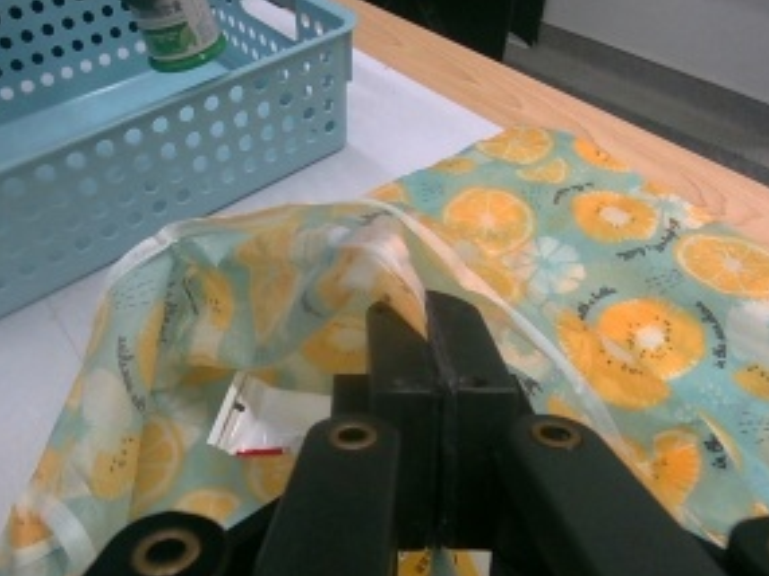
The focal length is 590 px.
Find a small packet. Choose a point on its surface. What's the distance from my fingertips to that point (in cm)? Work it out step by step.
Where the fingertips would meet: at (411, 342), depth ≈ 11.2 cm
Small packet: at (251, 418), depth ≈ 21.5 cm
Ahead = object depth - fingertip depth = 21.5 - 11.2 = 10.3 cm
Right of the fingertips ≈ -5.0 cm
Down from the fingertips ≈ 3.4 cm
Distance = √(ahead² + right² + down²) = √(10.3² + (-5.0)² + 3.4²) = 11.9 cm
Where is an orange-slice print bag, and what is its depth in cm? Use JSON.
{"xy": [627, 257], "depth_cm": 30.0}
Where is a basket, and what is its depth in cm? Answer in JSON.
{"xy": [65, 173], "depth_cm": 27.6}
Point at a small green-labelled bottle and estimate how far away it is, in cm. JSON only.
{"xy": [178, 22], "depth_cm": 24.0}
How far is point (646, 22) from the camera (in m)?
1.490
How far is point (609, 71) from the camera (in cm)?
162.5
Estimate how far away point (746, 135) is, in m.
1.412
